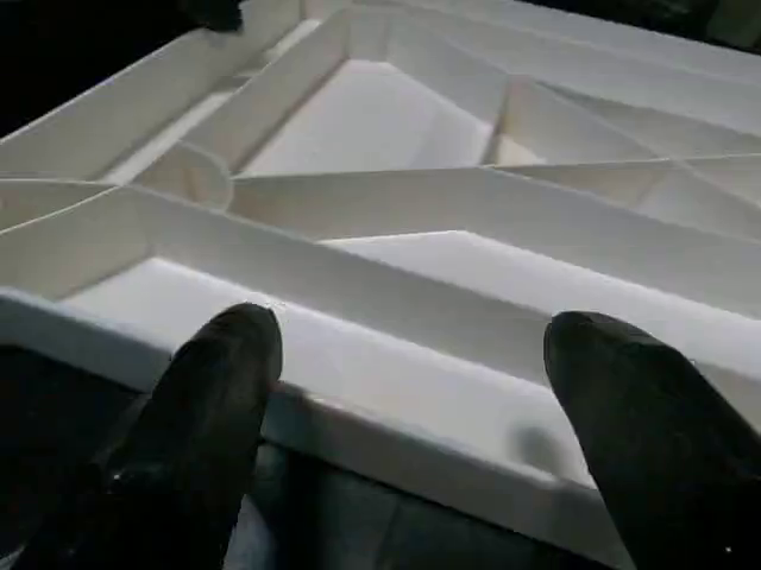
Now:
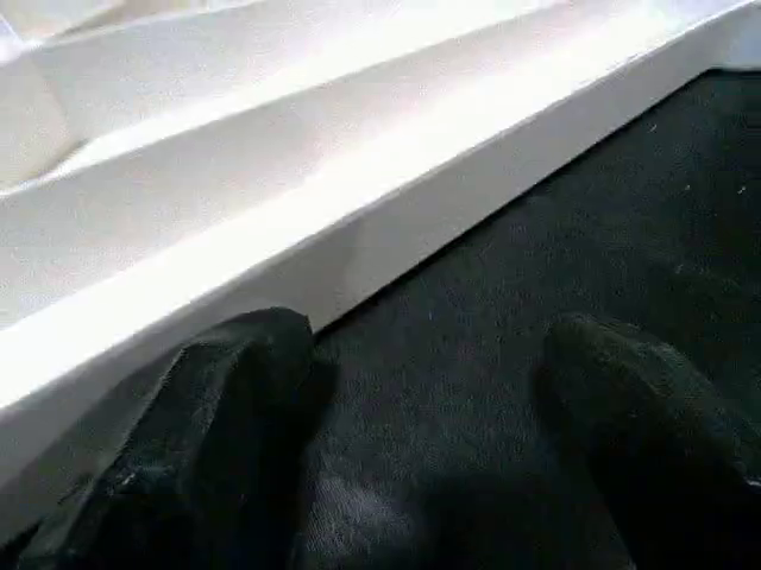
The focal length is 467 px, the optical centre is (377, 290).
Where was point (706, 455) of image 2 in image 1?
on the gripper
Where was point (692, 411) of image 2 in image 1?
on the gripper
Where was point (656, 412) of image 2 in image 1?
on the gripper
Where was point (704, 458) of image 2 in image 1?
on the gripper
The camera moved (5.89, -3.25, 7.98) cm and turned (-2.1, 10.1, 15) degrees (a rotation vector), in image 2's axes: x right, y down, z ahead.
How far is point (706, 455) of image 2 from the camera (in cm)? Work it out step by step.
In image 1: it moves with the camera, so can't triangulate
Depth ≈ 6.3 cm
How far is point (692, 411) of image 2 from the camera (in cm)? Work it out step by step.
In image 1: it moves with the camera, so can't triangulate
Depth ≈ 6.8 cm
